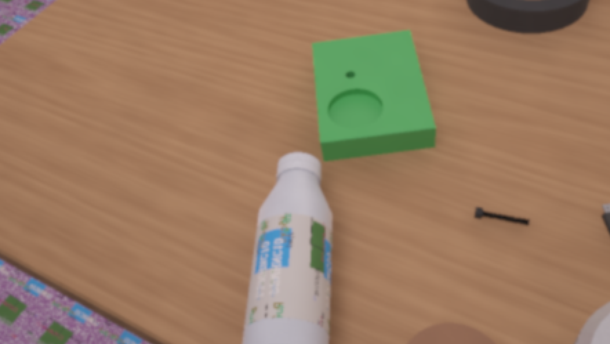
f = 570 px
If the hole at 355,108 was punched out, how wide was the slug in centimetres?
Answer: 4 centimetres
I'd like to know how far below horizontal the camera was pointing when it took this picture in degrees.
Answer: 51°
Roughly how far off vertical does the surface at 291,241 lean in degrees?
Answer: 81°
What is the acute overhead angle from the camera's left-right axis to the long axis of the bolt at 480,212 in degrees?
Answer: 19°
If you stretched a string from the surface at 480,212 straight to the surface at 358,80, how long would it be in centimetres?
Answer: 14 centimetres
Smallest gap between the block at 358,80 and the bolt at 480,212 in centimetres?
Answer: 6 centimetres
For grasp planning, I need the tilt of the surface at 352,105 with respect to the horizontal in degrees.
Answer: 0°
